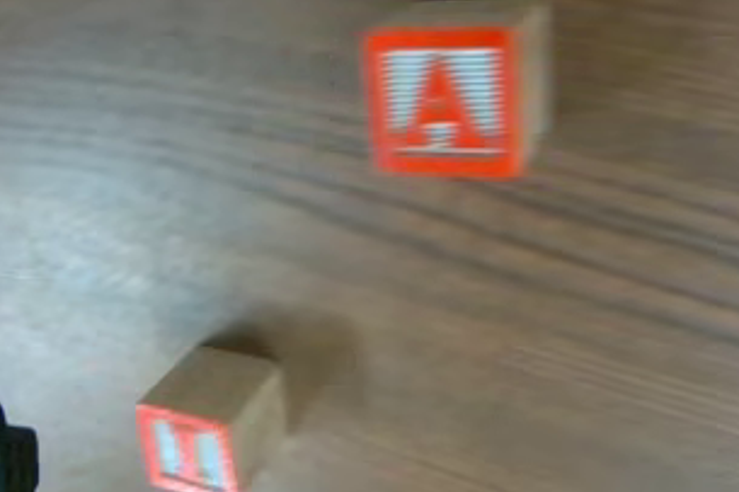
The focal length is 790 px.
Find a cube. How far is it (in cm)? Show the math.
Pixel: (209, 413)
Endpoints: (138, 408), (280, 439)
Apparent span = √((280 - 138)² + (439 - 408)²) = 145 px
True span ≈ 4.2 cm
Depth = focal length · true span / apparent span = 790 · 4.2 / 145 = 22.9 cm
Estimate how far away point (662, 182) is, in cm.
17.5
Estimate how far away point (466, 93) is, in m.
0.151
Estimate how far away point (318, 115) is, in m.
0.200
